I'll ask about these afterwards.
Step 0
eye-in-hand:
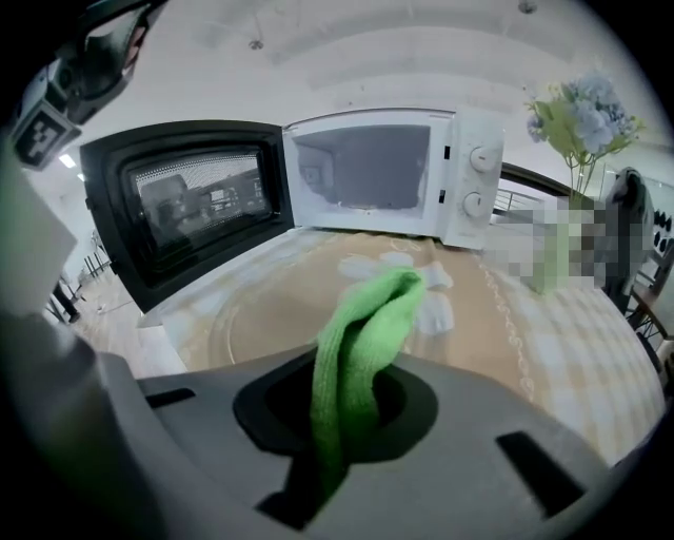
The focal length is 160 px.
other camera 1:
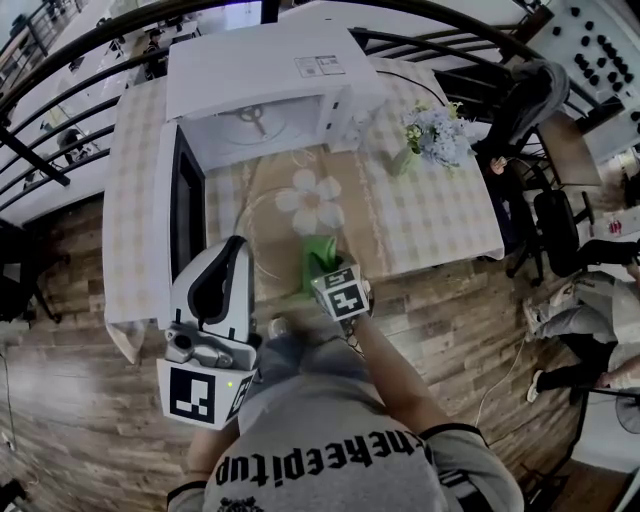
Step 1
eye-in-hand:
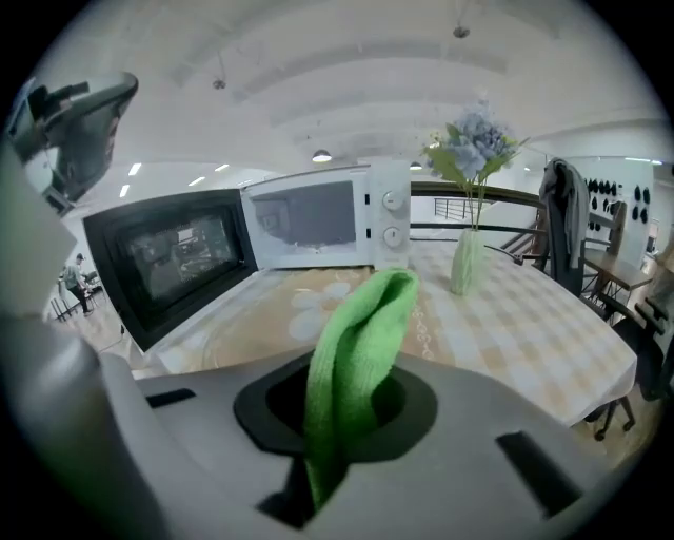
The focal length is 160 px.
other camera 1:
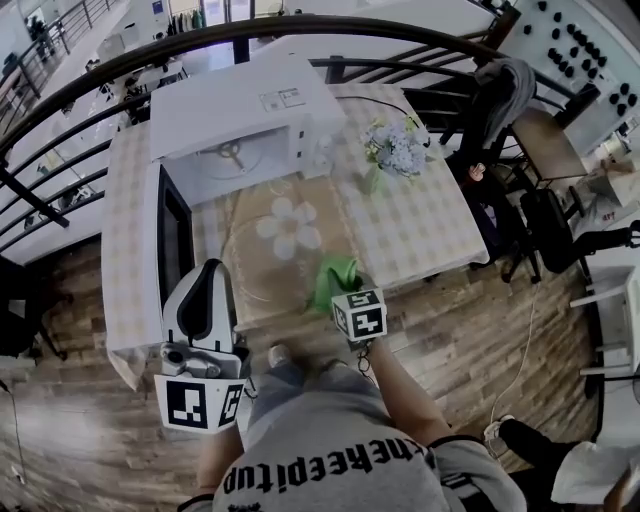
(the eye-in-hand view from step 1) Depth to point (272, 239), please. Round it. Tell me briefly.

Approximately 21 inches.

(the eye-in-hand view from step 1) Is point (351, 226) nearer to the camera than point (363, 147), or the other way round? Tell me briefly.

The nearer one is point (351, 226).

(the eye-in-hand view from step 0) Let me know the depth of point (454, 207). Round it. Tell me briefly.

Roughly 9 inches.

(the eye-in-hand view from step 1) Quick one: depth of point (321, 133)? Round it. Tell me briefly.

About 165 inches from the camera.

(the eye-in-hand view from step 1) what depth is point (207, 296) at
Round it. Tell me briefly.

The depth is 11 inches.

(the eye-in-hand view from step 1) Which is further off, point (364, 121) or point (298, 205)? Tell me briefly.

The more distant is point (364, 121).

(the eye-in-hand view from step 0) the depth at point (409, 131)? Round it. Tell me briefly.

I'd say 9 inches.

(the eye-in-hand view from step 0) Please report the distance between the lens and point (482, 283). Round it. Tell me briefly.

Depth: 7 inches.

